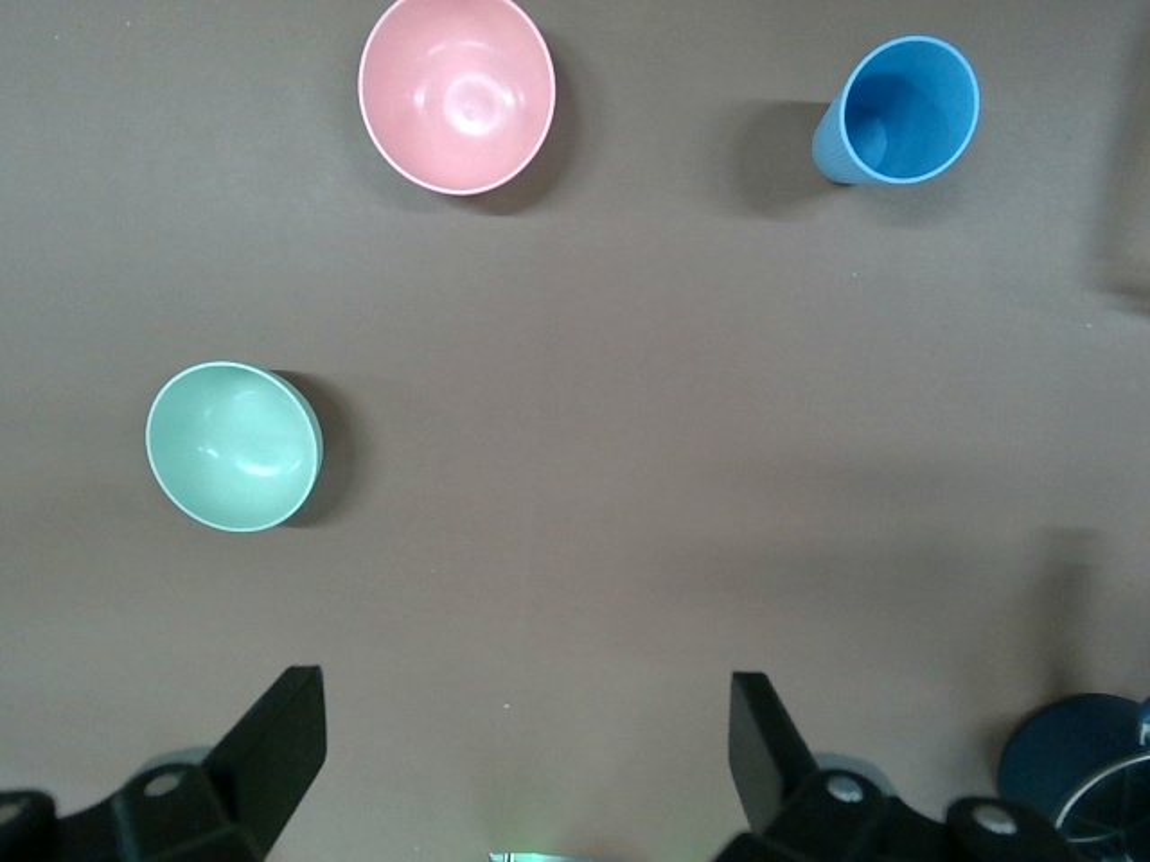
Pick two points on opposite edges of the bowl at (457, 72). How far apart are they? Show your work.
True size ~ 13.4 cm
Opposite edges: (360, 97), (554, 97)
Size in pixels = 554 - 360 = 194 px
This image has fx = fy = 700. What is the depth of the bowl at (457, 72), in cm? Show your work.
Distance = focal length * true size / size in pixels = 700 * 13.4 / 194 = 48.4 cm
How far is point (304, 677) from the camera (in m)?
0.140
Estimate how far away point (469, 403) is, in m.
0.572
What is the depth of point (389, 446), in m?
0.583
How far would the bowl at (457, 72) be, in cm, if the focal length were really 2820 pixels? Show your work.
Distance = focal length * true size / size in pixels = 2820 * 13.4 / 194 = 194.8 cm
